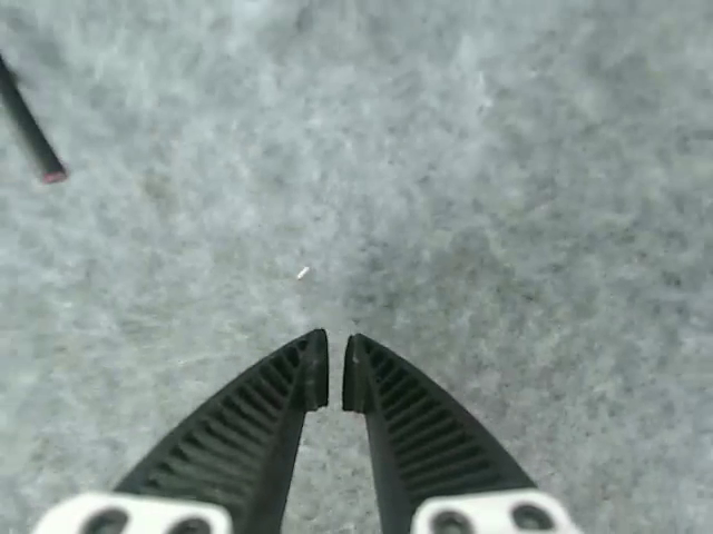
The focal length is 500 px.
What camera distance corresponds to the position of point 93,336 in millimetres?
136

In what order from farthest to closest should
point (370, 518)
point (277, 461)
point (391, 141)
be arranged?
point (370, 518) → point (391, 141) → point (277, 461)

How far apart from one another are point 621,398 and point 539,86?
92 millimetres

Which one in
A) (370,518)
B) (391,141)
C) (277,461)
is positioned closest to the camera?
(277,461)

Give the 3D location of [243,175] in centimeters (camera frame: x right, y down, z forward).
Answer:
(-3.2, -2.4, 12.8)

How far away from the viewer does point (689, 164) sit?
13.2 cm

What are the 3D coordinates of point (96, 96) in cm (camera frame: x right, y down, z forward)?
(-6.6, -4.2, 12.2)

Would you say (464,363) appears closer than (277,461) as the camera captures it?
No

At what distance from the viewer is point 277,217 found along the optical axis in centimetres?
13.1

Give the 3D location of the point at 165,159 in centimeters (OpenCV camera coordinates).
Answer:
(-5.1, -2.7, 12.6)

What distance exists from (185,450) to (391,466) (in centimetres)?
3.6

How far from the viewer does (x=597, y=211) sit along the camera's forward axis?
0.439 ft

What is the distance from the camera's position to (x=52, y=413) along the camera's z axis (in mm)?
140

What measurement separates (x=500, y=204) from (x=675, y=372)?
0.073 meters

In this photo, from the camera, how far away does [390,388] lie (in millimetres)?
111

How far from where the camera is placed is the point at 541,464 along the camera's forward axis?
15.1 cm

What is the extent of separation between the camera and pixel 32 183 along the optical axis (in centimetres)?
12.6

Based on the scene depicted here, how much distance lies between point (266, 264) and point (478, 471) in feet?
0.247

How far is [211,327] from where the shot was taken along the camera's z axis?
0.448 feet

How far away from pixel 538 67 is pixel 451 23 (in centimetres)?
2.4

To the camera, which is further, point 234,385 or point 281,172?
point 281,172

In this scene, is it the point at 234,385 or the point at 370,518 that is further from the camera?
the point at 370,518

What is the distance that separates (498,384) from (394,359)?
4.3 cm
